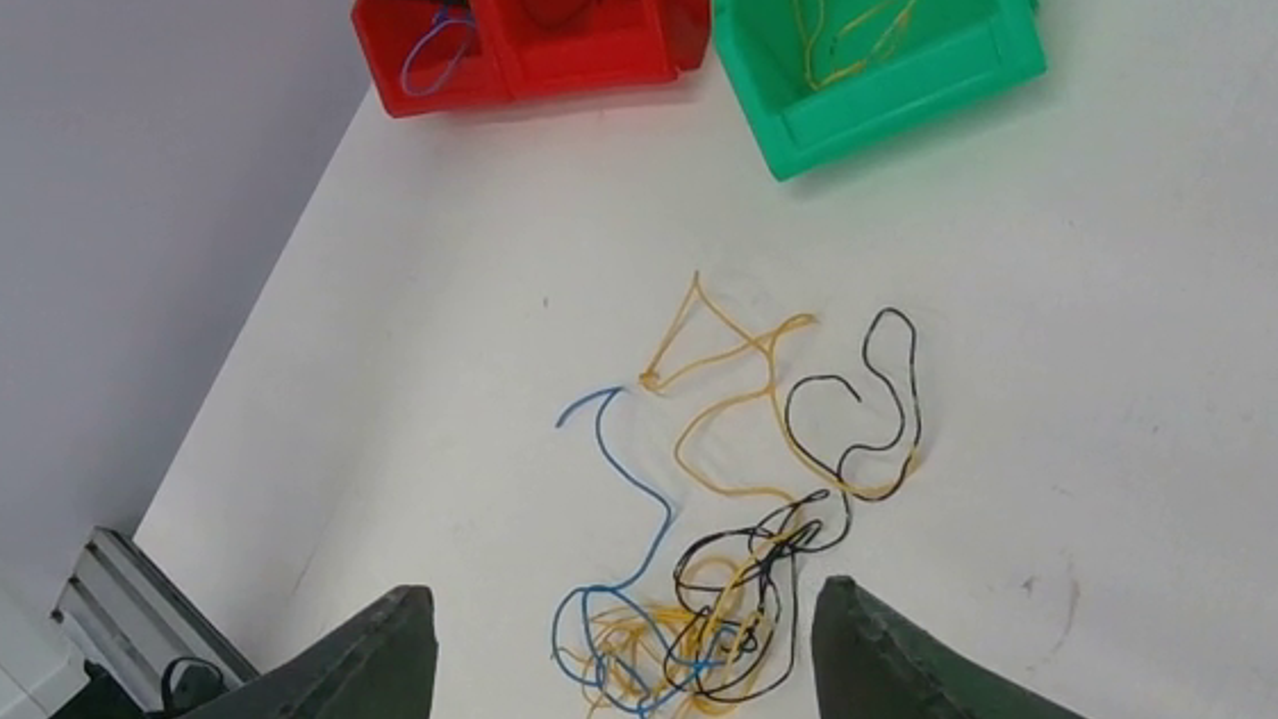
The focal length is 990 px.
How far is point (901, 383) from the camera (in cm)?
40.8
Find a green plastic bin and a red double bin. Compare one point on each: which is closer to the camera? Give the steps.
Green plastic bin: at (967, 51), depth ~ 38.9 cm
Red double bin: at (440, 51), depth ~ 61.9 cm
Compare the depths: 38.9 < 61.9
Closer to the camera: green plastic bin
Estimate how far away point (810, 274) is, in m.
0.451
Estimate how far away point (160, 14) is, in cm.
67.8
